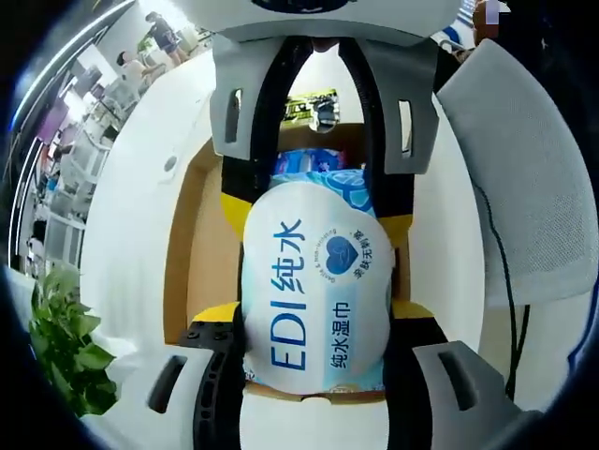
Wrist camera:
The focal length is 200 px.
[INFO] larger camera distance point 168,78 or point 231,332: Point 168,78.
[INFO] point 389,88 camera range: 6 centimeters.
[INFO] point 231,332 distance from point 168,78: 110 centimeters.
